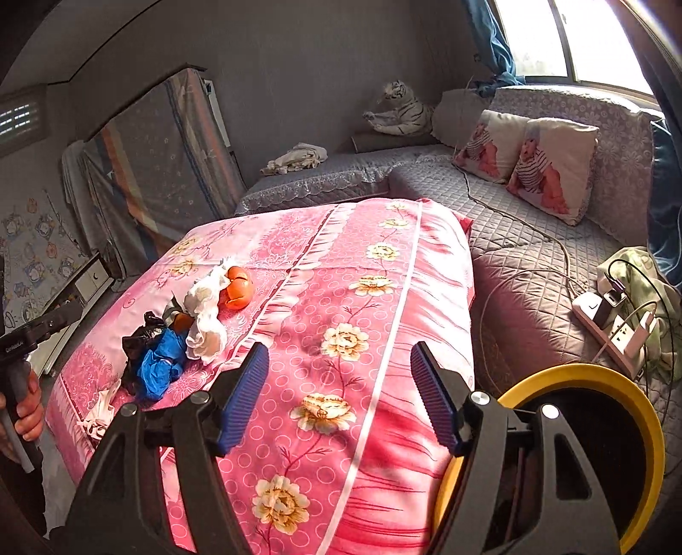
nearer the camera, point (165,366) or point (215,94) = point (165,366)
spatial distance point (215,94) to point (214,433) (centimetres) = 268.6
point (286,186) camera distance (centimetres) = 149.2
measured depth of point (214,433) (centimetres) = 6.1
